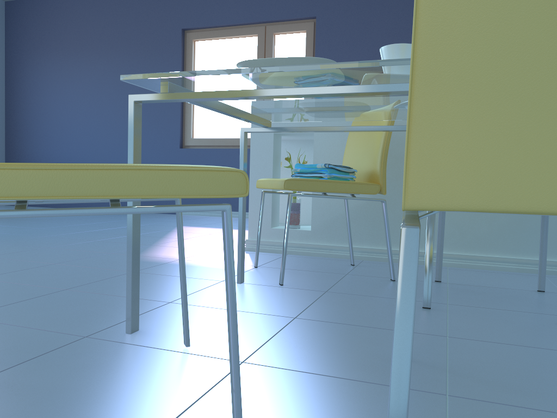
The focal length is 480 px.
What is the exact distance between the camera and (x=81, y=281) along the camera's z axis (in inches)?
66.4

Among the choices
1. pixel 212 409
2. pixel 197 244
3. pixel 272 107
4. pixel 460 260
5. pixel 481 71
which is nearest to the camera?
pixel 481 71

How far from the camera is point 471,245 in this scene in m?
2.20

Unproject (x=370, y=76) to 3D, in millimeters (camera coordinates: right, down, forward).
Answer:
(183, -264, 962)

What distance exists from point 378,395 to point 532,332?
622mm

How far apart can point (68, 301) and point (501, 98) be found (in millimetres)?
1287

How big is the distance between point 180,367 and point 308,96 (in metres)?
0.59

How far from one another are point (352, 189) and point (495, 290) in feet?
2.05

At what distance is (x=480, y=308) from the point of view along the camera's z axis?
1.46m

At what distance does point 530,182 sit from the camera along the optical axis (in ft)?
1.78

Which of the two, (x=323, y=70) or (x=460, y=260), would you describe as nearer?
(x=323, y=70)

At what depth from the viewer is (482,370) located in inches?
37.8

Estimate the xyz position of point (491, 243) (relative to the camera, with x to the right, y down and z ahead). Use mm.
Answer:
(960, 153, 2169)

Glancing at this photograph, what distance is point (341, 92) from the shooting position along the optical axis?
0.94 meters

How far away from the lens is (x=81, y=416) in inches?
28.7

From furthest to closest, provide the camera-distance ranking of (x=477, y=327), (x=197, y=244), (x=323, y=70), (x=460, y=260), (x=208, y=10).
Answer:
1. (x=208, y=10)
2. (x=197, y=244)
3. (x=460, y=260)
4. (x=477, y=327)
5. (x=323, y=70)

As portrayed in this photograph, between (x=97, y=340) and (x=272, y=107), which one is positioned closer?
(x=97, y=340)

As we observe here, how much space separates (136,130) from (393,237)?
4.99 ft

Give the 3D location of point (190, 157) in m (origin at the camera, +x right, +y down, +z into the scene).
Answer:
(-0.94, -0.55, 5.14)

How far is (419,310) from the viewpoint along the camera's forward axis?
4.65 ft

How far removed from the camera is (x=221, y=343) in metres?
1.08

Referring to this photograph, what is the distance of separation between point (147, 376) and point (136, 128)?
0.55 m

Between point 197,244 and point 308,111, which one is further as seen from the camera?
point 197,244
